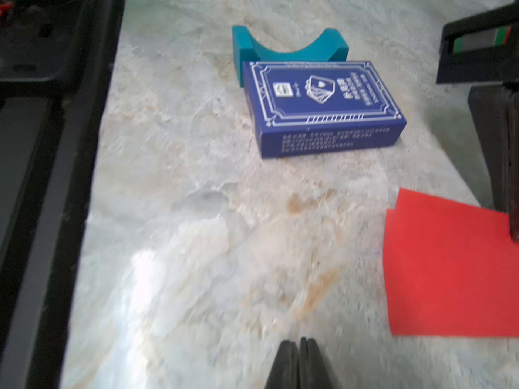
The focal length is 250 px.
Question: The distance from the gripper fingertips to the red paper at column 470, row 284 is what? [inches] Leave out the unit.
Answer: 3.8

